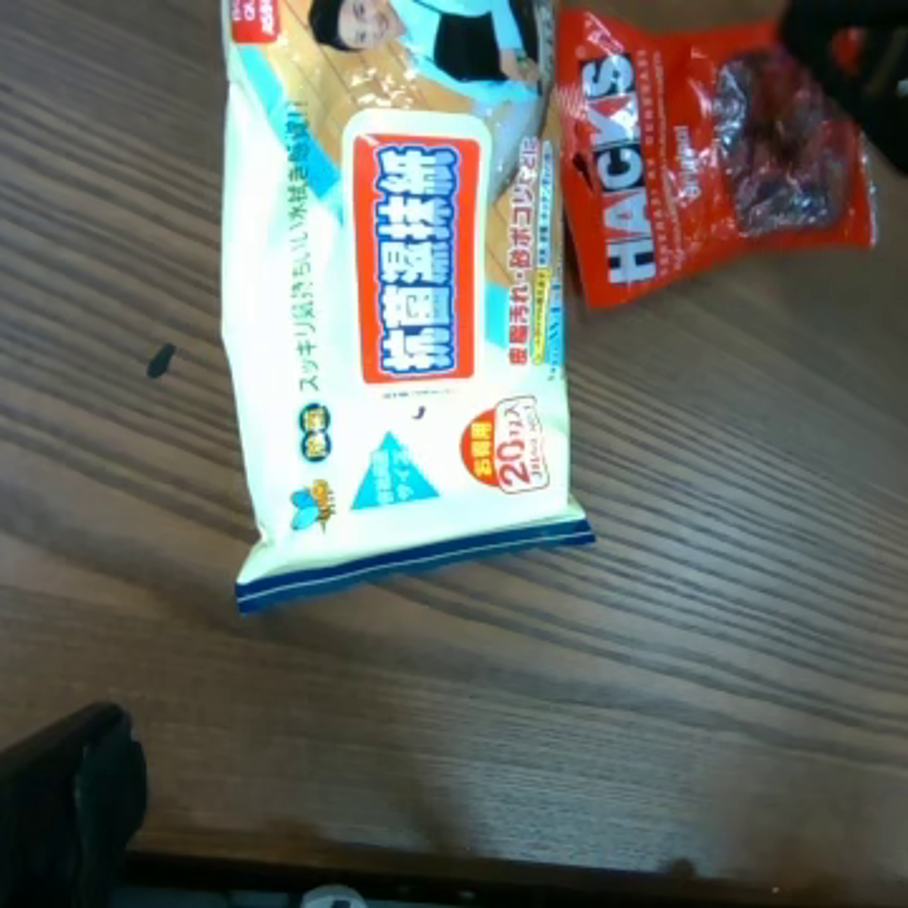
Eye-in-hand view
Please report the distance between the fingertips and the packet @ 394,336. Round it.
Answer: 0.21 metres
